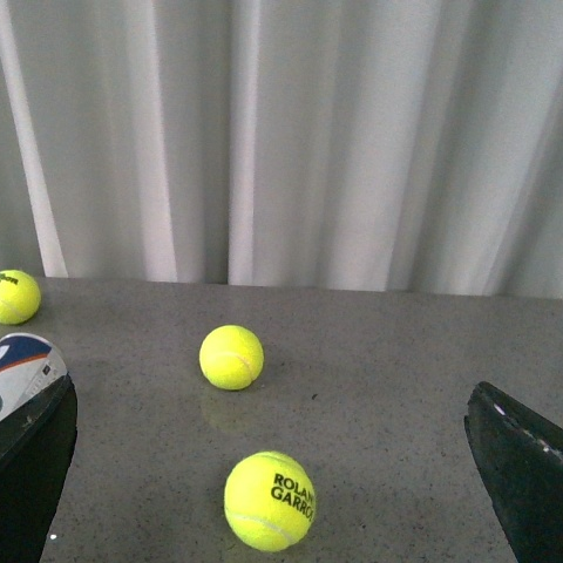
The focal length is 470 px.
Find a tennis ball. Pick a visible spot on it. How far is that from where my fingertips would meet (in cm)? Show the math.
Where the fingertips would meet: at (262, 392), depth: about 10.0 cm
Tennis ball: at (270, 499), depth: about 32.2 cm
Forward = object depth - fingertip depth = 32.2 - 10.0 = 22.2 cm
Right of the fingertips: about 2.3 cm
Down from the fingertips: about 12.4 cm
Distance = sqrt(forward^2 + right^2 + down^2) = sqrt(22.2^2 + 2.3^2 + 12.4^2) = 25.5 cm
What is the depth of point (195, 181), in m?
0.637
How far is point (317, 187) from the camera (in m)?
0.651
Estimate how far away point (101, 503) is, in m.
0.384
